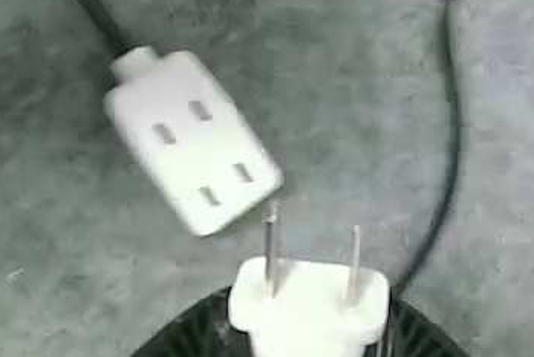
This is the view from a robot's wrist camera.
Q1. With equal real widths, which would appear narrower in the image: the white two-prong plug or the white block-shaped outlet socket?
A. the white two-prong plug B. the white block-shaped outlet socket
A1. B

Q2. If this shot were printed on clear film and looked at from the back, would the white two-prong plug appear on the right or left of the white block-shaped outlet socket?
A. right B. left
A2. B

Q3. From the camera's view, to catch the white block-shaped outlet socket before it topples sideways into the white two-prong plug, put the support on its right or left side?
A. left B. right
A3. B

Q4. If paint floods the photo upward from the bottom, does the white block-shaped outlet socket stay clear of it longer than the white two-prong plug?
A. no B. yes
A4. B

Q5. If the white two-prong plug were put where the white block-shaped outlet socket is and the white block-shaped outlet socket where the white two-prong plug is, would the white block-shaped outlet socket be moving toward the camera?
A. no B. yes
A5. B

